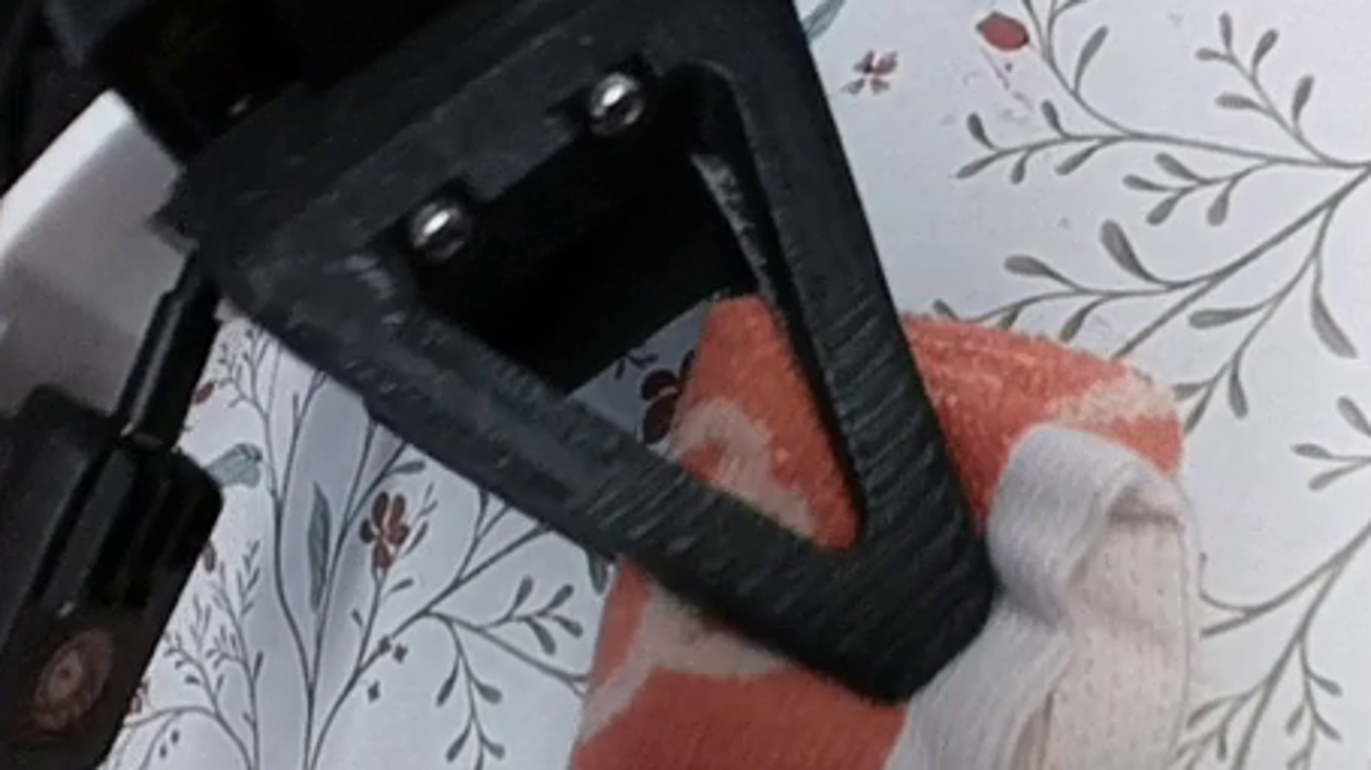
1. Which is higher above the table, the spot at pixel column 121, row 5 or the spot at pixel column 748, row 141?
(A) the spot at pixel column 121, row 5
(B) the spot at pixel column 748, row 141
(A) the spot at pixel column 121, row 5
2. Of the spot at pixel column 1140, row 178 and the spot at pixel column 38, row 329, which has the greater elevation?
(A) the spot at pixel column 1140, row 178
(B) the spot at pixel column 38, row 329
(B) the spot at pixel column 38, row 329
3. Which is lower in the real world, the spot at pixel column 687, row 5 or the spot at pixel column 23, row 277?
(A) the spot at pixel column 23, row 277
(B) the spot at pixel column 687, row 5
(B) the spot at pixel column 687, row 5
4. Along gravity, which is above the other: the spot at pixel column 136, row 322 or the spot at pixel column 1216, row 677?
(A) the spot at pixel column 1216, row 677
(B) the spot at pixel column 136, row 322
(B) the spot at pixel column 136, row 322
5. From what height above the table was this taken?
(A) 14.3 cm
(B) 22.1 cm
(A) 14.3 cm
